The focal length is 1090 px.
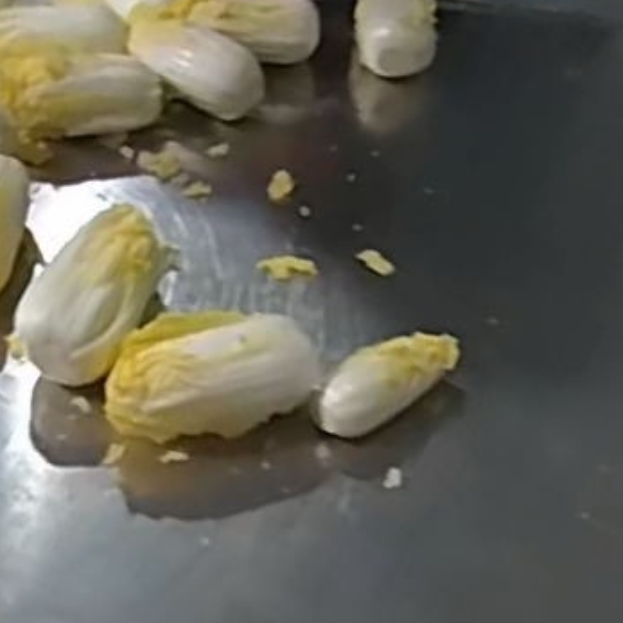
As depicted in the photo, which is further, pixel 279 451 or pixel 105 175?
pixel 105 175

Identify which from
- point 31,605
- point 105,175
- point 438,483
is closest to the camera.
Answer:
point 31,605

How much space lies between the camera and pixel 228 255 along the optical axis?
891 mm

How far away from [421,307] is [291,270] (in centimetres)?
10.7

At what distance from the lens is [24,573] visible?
66.7cm

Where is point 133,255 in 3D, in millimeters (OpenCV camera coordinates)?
(-127, -40, 780)

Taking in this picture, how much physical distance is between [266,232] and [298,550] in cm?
31.3

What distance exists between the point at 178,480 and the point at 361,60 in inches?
20.01

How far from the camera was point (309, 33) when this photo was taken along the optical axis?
1035 millimetres

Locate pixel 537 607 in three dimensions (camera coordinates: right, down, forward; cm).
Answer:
(14.0, 18.3, 67.1)

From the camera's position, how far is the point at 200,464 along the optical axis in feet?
2.433

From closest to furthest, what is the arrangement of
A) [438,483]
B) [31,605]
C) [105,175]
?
1. [31,605]
2. [438,483]
3. [105,175]

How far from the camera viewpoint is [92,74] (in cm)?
92.5

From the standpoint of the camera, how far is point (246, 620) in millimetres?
662

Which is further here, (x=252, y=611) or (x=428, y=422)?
(x=428, y=422)

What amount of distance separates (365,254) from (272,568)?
0.949 feet

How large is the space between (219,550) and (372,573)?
0.098m

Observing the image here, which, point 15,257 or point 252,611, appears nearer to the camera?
point 252,611

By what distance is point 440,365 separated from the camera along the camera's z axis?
77.9 centimetres

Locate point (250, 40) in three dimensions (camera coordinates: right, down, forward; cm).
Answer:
(-5.6, -24.8, 100.7)

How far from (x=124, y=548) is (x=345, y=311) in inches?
10.51

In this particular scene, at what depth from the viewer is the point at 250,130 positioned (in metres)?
0.994

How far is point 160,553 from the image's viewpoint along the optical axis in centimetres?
68.6
